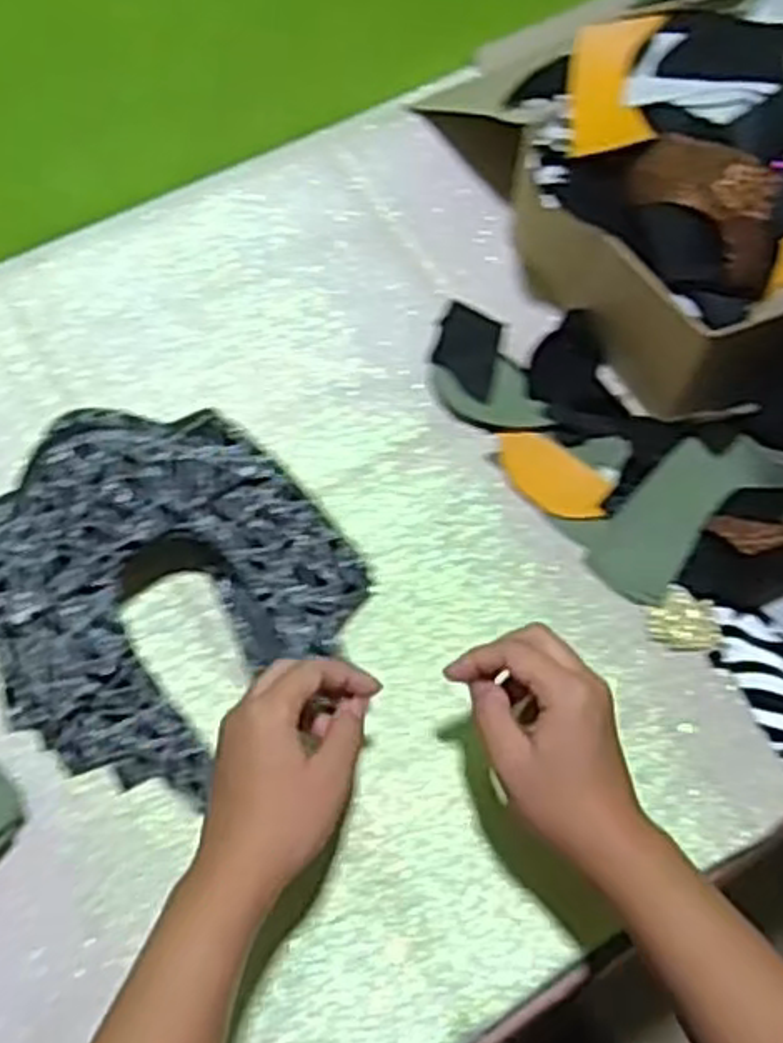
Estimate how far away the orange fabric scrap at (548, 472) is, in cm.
69.4
